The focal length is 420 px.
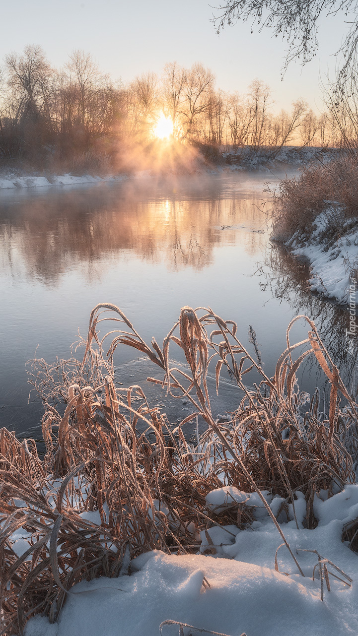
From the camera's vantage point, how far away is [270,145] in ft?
207

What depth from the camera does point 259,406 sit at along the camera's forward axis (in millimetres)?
1984

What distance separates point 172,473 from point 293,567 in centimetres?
61

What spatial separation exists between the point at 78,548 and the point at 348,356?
4074 mm

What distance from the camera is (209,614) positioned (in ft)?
3.69

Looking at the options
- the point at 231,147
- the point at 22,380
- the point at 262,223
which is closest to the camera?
the point at 22,380

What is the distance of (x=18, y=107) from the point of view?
3991 cm

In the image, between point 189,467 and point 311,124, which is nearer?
point 189,467

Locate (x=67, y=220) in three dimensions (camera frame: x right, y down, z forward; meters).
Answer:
(-3.93, -3.43, 14.82)

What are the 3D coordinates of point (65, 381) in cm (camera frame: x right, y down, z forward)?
(-113, 63, 417)

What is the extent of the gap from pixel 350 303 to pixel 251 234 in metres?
6.89

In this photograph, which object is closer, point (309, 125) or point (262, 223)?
point (262, 223)

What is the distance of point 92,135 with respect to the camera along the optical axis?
42.5m

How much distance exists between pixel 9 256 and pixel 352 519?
9898 millimetres

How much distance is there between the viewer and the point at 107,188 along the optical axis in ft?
104

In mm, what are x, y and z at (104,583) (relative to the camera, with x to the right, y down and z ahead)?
(-223, 791, 1253)

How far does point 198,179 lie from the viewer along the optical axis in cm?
4556

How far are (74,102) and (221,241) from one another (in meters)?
37.7

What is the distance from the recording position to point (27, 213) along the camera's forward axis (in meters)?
16.7

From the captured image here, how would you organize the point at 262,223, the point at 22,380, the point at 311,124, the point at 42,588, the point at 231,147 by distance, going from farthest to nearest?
1. the point at 231,147
2. the point at 311,124
3. the point at 262,223
4. the point at 22,380
5. the point at 42,588

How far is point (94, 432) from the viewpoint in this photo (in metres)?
1.50

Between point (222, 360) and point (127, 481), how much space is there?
53cm

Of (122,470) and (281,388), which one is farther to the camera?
(281,388)
